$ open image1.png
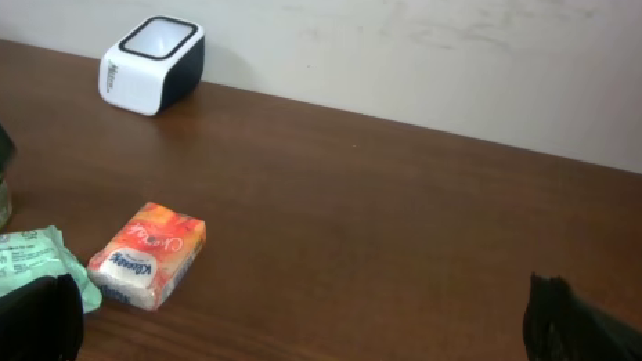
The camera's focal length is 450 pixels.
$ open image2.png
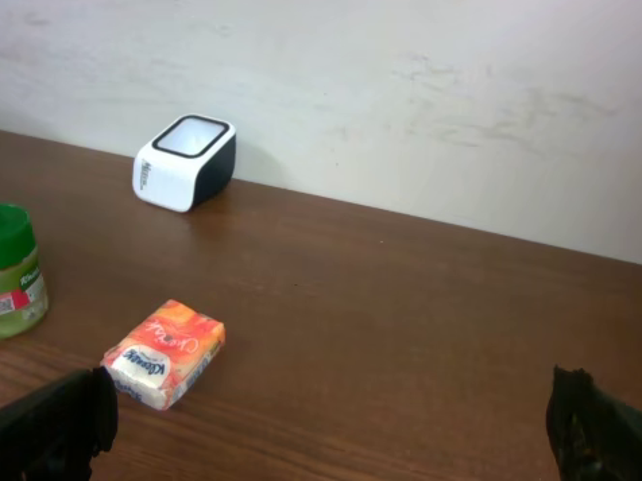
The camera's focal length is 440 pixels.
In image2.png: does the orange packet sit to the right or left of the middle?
Left
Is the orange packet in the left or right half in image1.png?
Left
